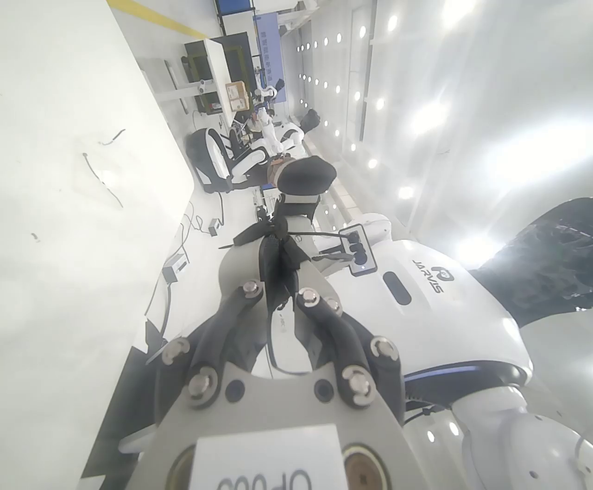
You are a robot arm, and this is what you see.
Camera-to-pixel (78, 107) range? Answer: ~1.1 ft
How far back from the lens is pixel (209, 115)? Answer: ~10.2 ft
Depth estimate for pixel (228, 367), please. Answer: ~0.2 ft
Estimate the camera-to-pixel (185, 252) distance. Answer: ~6.2 ft
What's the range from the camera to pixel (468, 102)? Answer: ~9.2 ft
